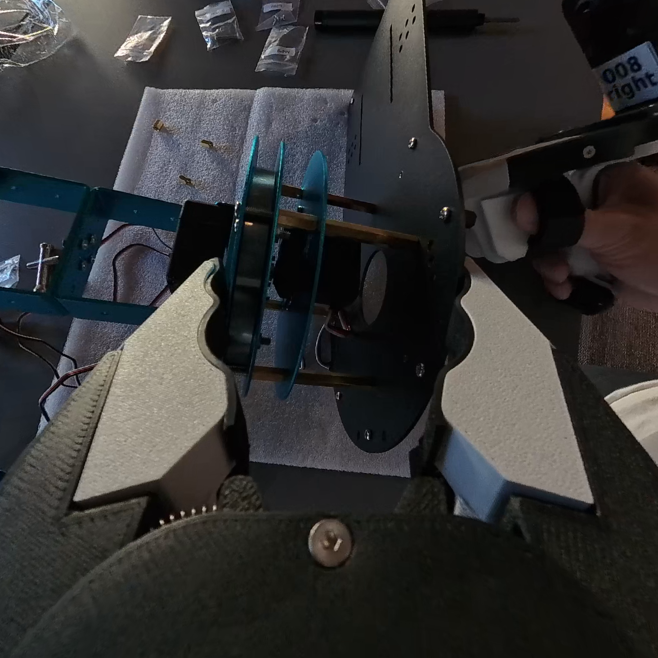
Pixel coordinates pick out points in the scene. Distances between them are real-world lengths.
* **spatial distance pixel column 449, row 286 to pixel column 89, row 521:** 11cm
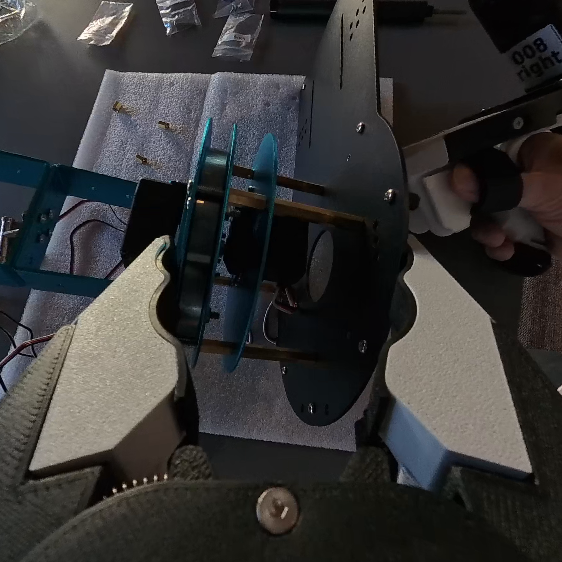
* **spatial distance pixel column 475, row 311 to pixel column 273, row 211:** 7cm
